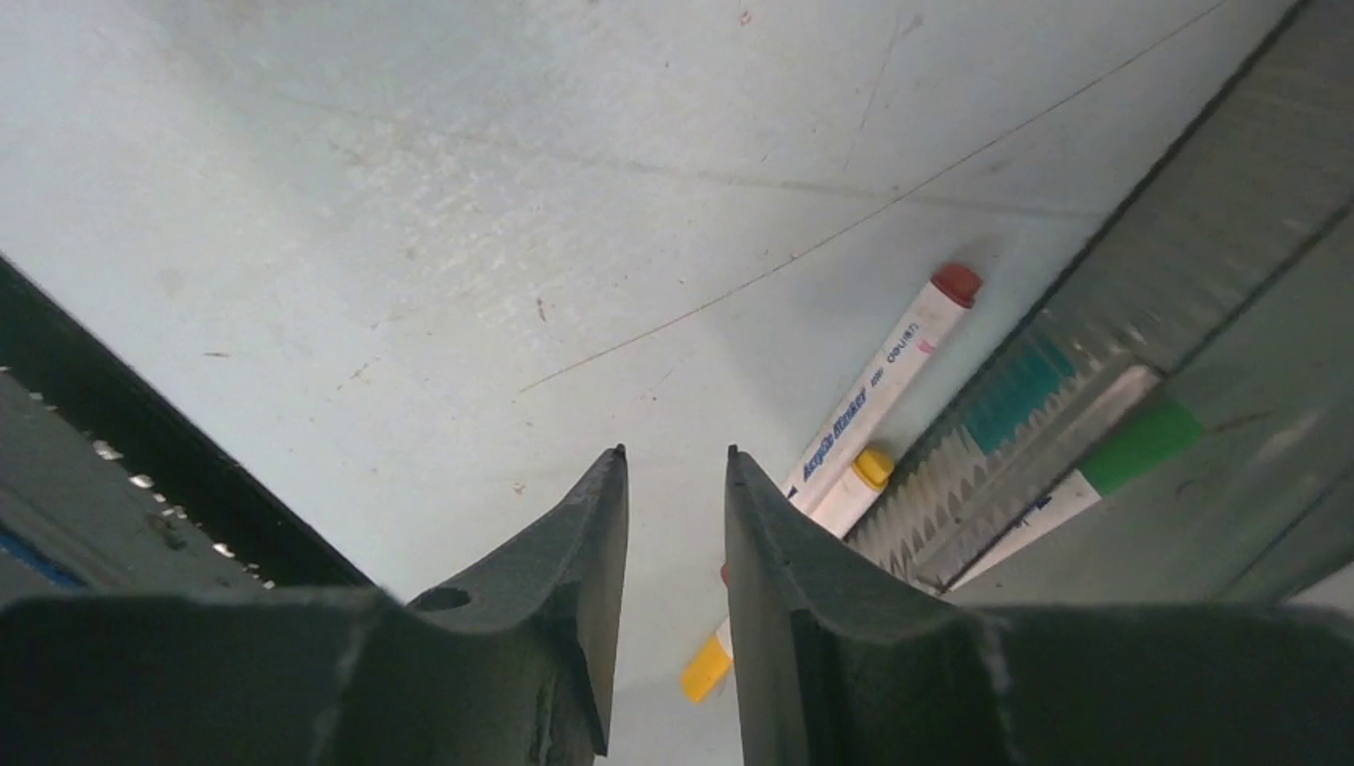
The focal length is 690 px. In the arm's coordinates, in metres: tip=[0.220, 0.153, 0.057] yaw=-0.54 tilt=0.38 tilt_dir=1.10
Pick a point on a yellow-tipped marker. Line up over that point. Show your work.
Yellow-tipped marker: at (712, 663)
Spot straight below the gripper: (680, 359)
Offset right in the picture ≈ 0.012 m
Offset up in the picture ≈ -0.117 m
Picture right, in the arm's axes = (cos(yaw), sin(yaw)) = (cos(-0.54), sin(-0.54)) = (0.858, -0.514)
Picture up, in the arm's axes = (-sin(yaw), cos(yaw)) = (0.514, 0.858)
Move = offset right · picture right + offset up · picture up = 0.012 · (0.858, -0.514) + (-0.117) · (0.514, 0.858) = (-0.050, -0.107) m
Target = tip + move = (0.220, 0.153) + (-0.050, -0.107) = (0.170, 0.046) m
Length of the move = √((-0.050)² + (-0.107)²) = 0.118 m
Already lined up (within 0.02 m)? 0.118 ≥ 0.02, so no
